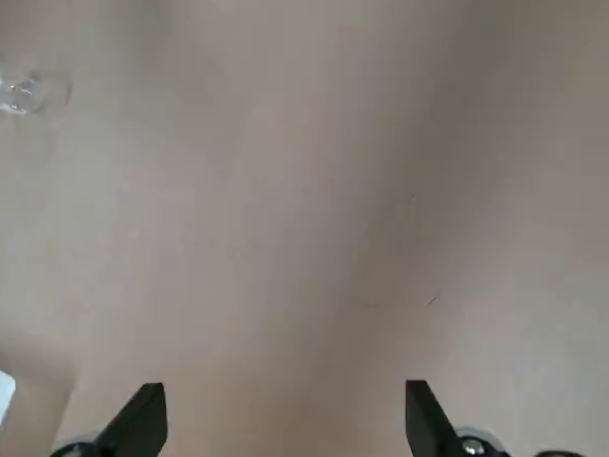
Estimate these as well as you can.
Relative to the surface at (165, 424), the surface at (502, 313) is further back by 10.9 inches.
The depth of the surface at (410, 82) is 16.7 inches.
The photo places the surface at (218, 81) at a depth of 17.8 inches.
